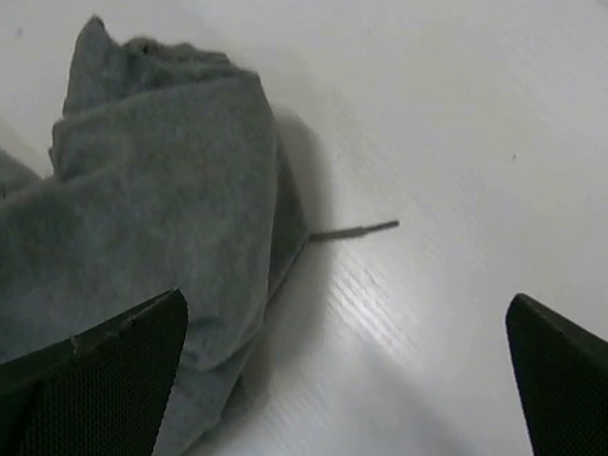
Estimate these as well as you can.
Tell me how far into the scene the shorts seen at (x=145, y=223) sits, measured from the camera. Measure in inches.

It's roughly 11.1 inches from the lens.

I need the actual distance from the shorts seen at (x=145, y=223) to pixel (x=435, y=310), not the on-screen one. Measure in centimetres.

Close to 16.3 centimetres.

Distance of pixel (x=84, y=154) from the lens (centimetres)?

Estimated at 29.9 centimetres.

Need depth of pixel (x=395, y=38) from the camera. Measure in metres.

Around 0.349 metres.

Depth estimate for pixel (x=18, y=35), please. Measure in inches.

The depth is 16.8 inches.

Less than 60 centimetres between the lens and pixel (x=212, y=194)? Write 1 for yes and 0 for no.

1

